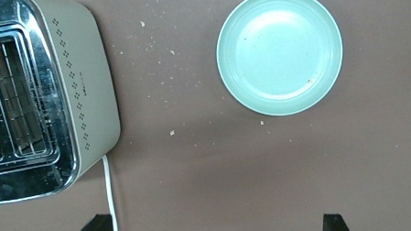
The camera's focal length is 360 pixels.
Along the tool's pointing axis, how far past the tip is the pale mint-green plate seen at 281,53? 41.9 centimetres
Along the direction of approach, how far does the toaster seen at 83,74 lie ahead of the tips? 30.7 centimetres
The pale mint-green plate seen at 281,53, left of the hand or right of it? right
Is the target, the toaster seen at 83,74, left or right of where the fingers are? left
